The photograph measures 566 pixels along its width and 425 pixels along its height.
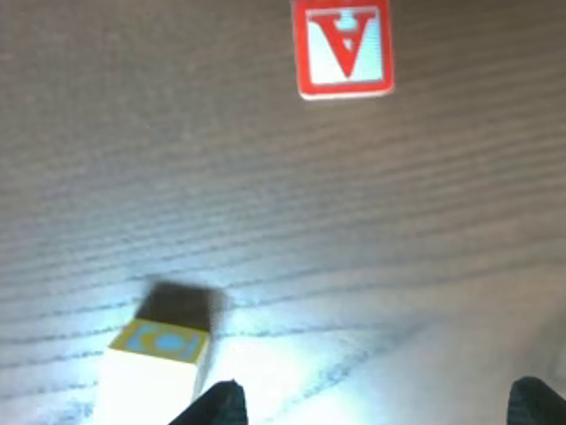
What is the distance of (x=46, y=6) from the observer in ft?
0.69

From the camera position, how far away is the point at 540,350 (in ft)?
0.72

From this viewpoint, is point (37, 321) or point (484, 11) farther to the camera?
point (37, 321)

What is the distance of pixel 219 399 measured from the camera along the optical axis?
88 millimetres

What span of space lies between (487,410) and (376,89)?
0.14 meters

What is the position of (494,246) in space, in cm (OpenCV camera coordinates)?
(8.3, 1.3, 21.5)

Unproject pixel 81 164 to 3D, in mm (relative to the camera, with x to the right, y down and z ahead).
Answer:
(-71, -17, 219)

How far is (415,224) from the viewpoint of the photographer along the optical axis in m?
0.22

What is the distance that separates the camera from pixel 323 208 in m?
0.22

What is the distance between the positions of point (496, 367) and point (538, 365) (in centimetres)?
1.8

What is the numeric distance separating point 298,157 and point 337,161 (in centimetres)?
1.4

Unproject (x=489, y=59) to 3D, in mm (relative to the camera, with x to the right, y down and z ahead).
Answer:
(77, -57, 204)

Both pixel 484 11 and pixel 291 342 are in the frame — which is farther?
pixel 291 342

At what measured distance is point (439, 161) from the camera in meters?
0.21

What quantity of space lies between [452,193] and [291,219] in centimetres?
6.2

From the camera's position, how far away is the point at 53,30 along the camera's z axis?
0.21m

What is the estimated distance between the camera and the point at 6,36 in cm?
21.3

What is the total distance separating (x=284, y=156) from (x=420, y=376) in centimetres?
10.3

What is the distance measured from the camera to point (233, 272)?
0.730 ft

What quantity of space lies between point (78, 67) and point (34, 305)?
0.09 metres
